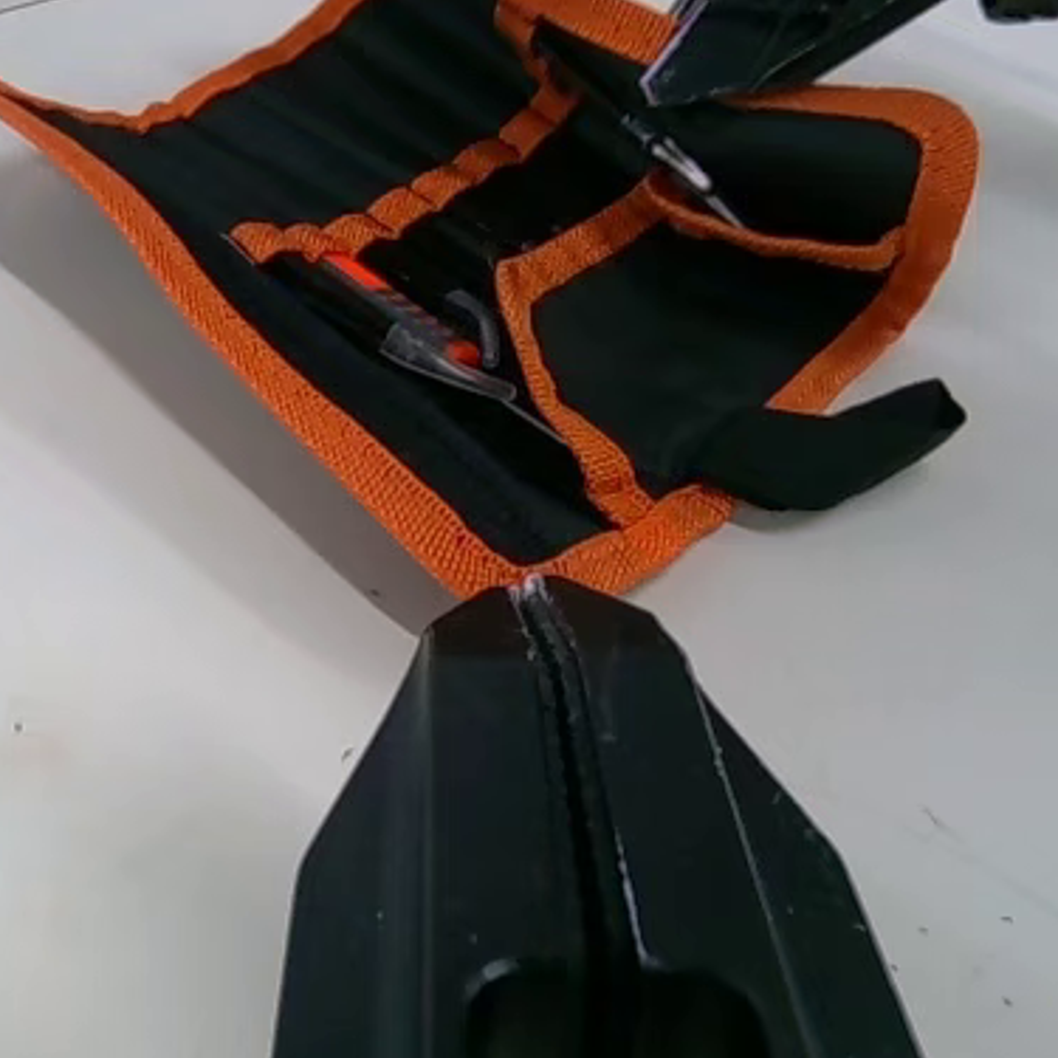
Check whether the width of the short black strap is under 2 inches.
A. Yes
B. No

A

Estimate how far from the lens the short black strap is.
A. 7.7 inches
B. 15.7 inches

A

